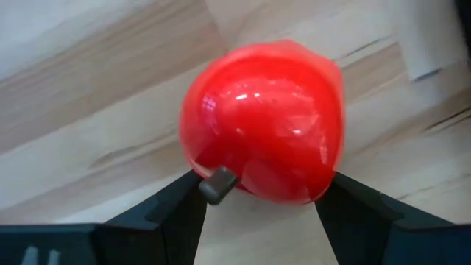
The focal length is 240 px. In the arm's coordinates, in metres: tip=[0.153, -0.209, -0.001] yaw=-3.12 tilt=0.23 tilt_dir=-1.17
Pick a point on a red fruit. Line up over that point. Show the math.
Red fruit: at (262, 121)
Where the gripper would land: (263, 174)
Offset right in the picture: about -0.001 m
Offset up in the picture: about 0.028 m
Picture right, in the arm's axes = (cos(yaw), sin(yaw)) = (cos(-3.12), sin(-3.12)) = (-1.000, -0.022)
Picture up, in the arm's axes = (-sin(yaw), cos(yaw)) = (0.022, -1.000)
Move = offset right * picture right + offset up * picture up = -0.001 * (-1.000, -0.022) + 0.028 * (0.022, -1.000) = (0.002, -0.028) m
Target = tip + move = (0.153, -0.209) + (0.002, -0.028) = (0.155, -0.237) m
Length of the move = sqrt(0.002^2 + (-0.028)^2) = 0.028 m
Already lined up (within 0.02 m)? 0.028 >= 0.02, so no
